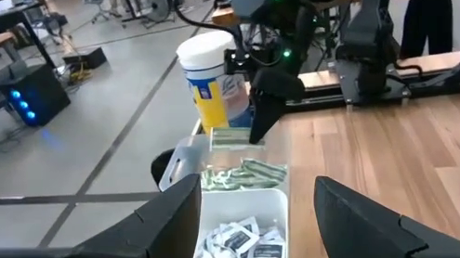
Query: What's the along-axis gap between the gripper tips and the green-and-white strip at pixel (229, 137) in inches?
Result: approx. 16.0 in
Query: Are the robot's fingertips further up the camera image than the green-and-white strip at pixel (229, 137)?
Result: no
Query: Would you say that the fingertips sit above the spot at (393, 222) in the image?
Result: yes
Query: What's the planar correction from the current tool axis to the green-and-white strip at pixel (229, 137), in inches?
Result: 1.0 in to the left; 4.8 in down
